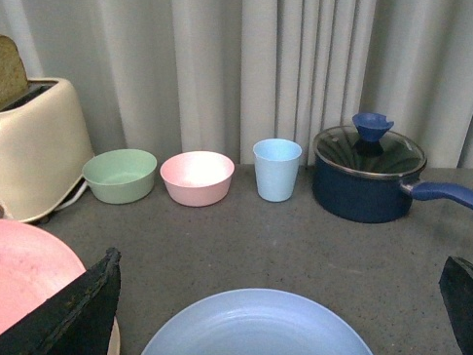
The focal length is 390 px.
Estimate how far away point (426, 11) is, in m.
0.576
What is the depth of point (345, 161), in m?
0.559
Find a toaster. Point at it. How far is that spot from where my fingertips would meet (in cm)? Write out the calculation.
Where the fingertips would meet: at (277, 267), depth ~ 10.0 cm
Toaster: at (14, 160), depth ~ 49.8 cm
Forward = object depth - fingertip depth = 49.8 - 10.0 = 39.8 cm
Right of the fingertips ~ -30.9 cm
Down from the fingertips ~ -4.8 cm
Total distance = sqrt(forward**2 + right**2 + down**2) = sqrt(39.8**2 + (-30.9)**2 + (-4.8)**2) = 50.6 cm
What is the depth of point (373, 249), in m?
0.524
